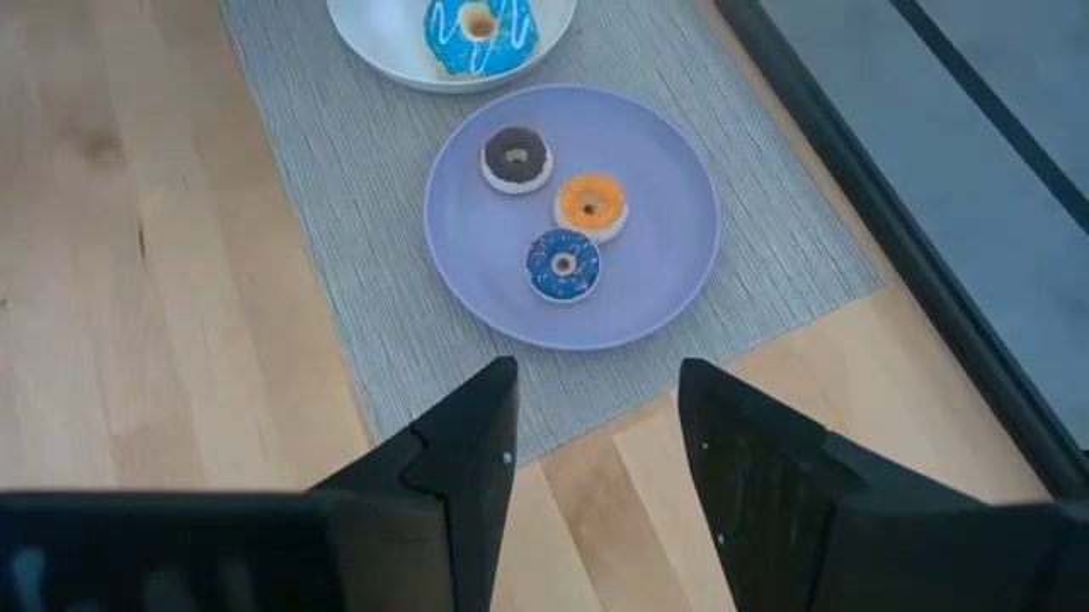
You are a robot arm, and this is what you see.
### Would recording the width of the lilac plate near (x=606, y=136) in place of the width of the blue donut near (x=565, y=255) overestimate or underestimate the true width of the blue donut near (x=565, y=255)?
Overestimate.

### The left gripper takes the chocolate-iced donut near (x=516, y=155) and the right gripper takes the lilac plate near (x=606, y=136), both held across their width. Which gripper is closed further, left arm or right arm?
Left arm.

